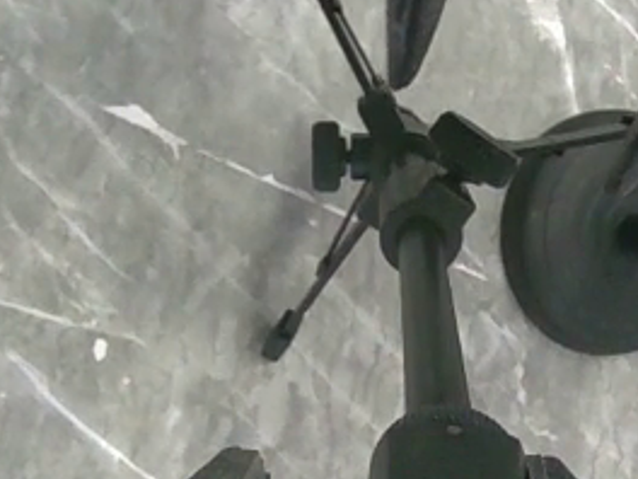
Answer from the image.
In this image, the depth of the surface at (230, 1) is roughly 42 centimeters.
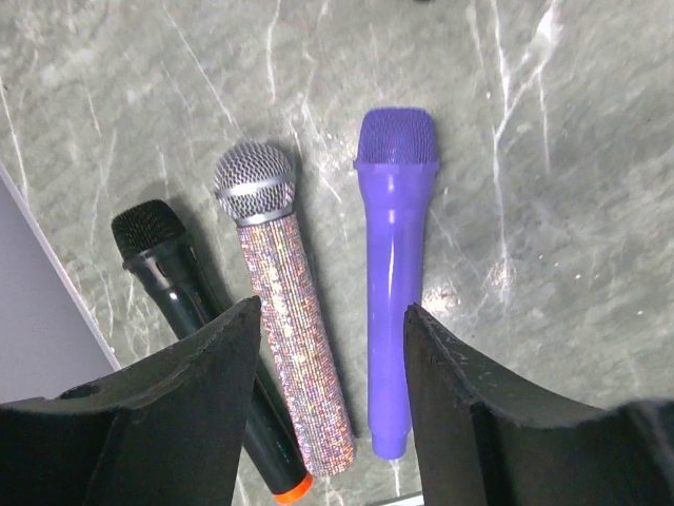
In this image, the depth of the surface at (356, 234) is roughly 31 centimeters.
